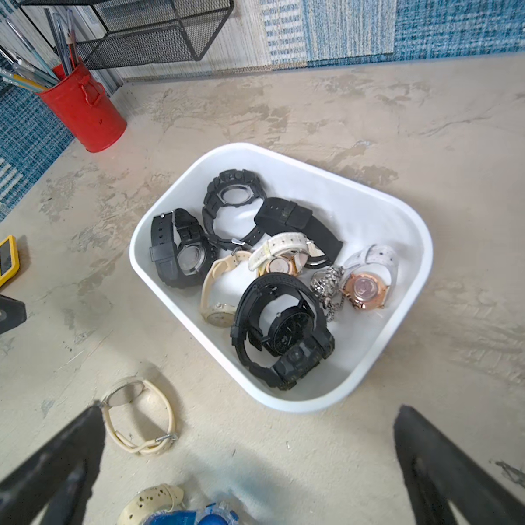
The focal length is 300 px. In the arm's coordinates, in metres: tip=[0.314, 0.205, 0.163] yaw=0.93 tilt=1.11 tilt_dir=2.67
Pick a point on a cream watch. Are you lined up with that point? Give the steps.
Cream watch: pixel (218, 314)
Going straight down, the gripper lands at: (320, 461)
Gap right in the picture ≈ -0.075 m
Gap up in the picture ≈ 0.107 m
Picture right, in the arm's axes = (cos(yaw), sin(yaw)) = (cos(0.93), sin(0.93)) = (0.598, 0.802)
Picture up, in the arm's axes = (-sin(yaw), cos(yaw)) = (-0.802, 0.598)
Move = gap right · picture right + gap up · picture up = -0.075 · (0.598, 0.802) + 0.107 · (-0.802, 0.598) = (-0.131, 0.004) m
Goal = tip + move = (0.314, 0.205) + (-0.131, 0.004) = (0.183, 0.209) m
Length of the move = √((-0.131)² + 0.004²) = 0.131 m
Lined up (within 0.02 m)? 0.131 ≥ 0.02, so no
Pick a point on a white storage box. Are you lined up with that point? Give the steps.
White storage box: pixel (364, 215)
Going straight down, the gripper lands at: (320, 461)
Gap right in the picture ≈ 0.065 m
Gap up in the picture ≈ 0.160 m
Picture right, in the arm's axes = (cos(yaw), sin(yaw)) = (cos(0.93), sin(0.93)) = (0.598, 0.802)
Picture up, in the arm's axes = (-sin(yaw), cos(yaw)) = (-0.802, 0.598)
Move = gap right · picture right + gap up · picture up = 0.065 · (0.598, 0.802) + 0.160 · (-0.802, 0.598) = (-0.089, 0.148) m
Goal = tip + move = (0.314, 0.205) + (-0.089, 0.148) = (0.225, 0.353) m
Length of the move = √((-0.089)² + 0.148²) = 0.173 m
Lined up (within 0.02 m)? 0.173 ≥ 0.02, so no
